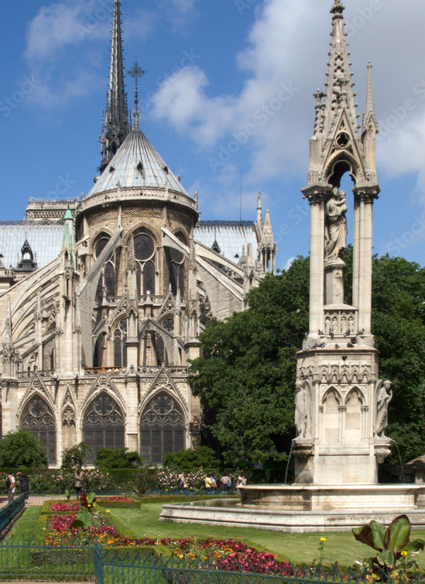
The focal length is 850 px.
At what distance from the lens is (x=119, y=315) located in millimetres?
62412

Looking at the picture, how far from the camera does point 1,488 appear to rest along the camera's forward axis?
40.3m

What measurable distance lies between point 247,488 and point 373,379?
352 centimetres

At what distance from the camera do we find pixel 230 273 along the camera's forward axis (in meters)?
71.4

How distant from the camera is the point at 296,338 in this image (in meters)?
38.8

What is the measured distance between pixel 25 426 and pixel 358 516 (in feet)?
140

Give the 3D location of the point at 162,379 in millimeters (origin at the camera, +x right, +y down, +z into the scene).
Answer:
(-3185, 5590, 55080)

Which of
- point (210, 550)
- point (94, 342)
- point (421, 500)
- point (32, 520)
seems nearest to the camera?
point (210, 550)

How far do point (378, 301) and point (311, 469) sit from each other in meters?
19.5

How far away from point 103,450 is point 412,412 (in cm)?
1877

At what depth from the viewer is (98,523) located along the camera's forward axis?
1743 cm

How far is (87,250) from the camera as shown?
69.5 meters

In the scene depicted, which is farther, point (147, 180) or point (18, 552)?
point (147, 180)

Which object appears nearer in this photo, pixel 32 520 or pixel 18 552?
pixel 18 552

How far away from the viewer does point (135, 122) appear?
248 ft

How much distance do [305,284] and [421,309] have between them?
1478 centimetres

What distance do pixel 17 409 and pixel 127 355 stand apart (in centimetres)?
785

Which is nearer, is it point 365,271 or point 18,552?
point 18,552

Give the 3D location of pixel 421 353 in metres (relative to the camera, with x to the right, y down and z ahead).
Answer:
(9.58, 2.82, 39.12)

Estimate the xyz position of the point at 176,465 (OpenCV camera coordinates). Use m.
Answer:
(-1.88, 9.12, 45.41)

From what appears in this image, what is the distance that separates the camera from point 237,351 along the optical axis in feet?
153

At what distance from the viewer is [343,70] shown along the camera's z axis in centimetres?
1972

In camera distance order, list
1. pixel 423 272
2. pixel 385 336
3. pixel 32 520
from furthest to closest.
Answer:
pixel 423 272 > pixel 385 336 > pixel 32 520
